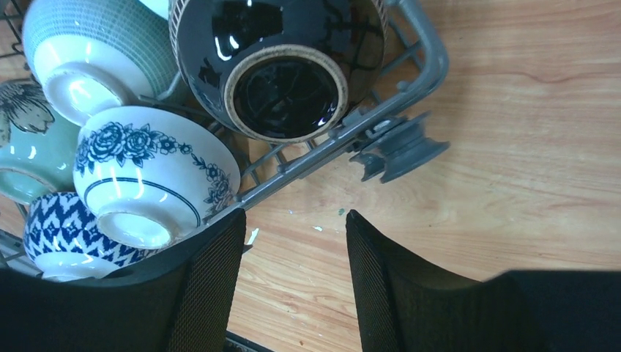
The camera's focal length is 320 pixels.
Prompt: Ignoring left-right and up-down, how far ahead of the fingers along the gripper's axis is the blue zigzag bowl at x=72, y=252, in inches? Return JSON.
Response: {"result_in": 1.2}

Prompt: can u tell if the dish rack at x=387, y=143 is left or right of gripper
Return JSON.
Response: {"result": "right"}

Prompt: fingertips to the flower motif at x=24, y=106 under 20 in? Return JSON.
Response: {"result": true}

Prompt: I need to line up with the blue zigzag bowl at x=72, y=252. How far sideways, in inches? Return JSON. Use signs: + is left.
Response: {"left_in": 7.1}

